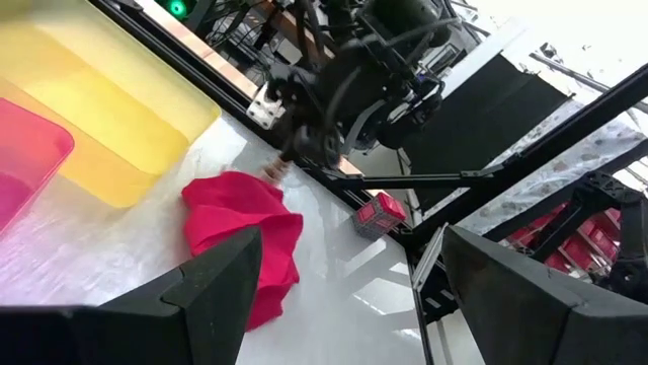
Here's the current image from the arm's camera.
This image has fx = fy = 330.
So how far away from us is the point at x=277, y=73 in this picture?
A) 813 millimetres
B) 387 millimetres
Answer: B)
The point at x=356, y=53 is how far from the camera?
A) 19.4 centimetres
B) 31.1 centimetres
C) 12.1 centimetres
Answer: B)
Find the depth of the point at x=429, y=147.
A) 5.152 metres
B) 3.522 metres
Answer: B)
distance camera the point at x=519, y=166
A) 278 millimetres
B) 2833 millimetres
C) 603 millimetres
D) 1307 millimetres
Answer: C)
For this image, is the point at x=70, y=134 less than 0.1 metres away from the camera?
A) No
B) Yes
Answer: A)
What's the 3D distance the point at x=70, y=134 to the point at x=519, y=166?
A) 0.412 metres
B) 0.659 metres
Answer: B)
